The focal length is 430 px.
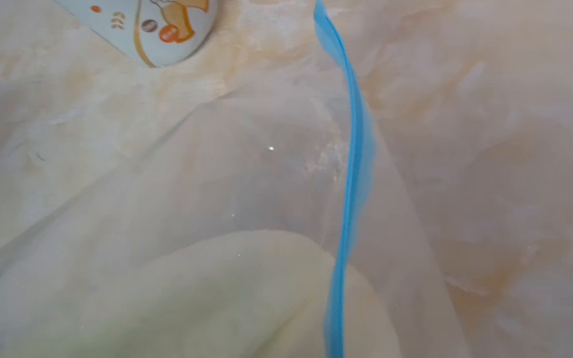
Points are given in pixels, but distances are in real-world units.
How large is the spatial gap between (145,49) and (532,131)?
19.8cm

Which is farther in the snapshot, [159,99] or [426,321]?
[159,99]

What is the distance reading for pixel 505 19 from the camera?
0.185m

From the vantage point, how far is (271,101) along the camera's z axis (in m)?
0.227

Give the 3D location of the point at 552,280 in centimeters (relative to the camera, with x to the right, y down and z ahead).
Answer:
(9.9, 3.5, 14.9)

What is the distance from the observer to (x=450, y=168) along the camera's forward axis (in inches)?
6.98

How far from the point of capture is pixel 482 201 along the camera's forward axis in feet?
0.551

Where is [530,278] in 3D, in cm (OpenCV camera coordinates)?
(9.2, 3.5, 15.3)

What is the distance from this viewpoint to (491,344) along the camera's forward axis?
0.153 meters

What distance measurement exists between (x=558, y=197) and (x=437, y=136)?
0.054 metres

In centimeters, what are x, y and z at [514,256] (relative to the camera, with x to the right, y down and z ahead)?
(8.8, 2.8, 15.7)

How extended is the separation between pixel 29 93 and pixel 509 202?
1.012ft

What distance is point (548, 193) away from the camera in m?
0.158

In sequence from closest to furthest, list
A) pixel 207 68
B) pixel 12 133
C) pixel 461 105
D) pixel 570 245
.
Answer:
1. pixel 570 245
2. pixel 461 105
3. pixel 207 68
4. pixel 12 133

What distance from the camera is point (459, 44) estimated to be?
0.627 feet

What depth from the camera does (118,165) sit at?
0.261 m

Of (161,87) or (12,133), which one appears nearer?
(161,87)

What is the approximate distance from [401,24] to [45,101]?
0.237 m

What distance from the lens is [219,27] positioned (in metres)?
0.260

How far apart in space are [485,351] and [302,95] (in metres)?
0.136

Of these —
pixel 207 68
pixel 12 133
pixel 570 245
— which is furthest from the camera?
pixel 12 133

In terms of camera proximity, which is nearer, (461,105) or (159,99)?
(461,105)

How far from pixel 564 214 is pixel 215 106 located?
0.581 ft
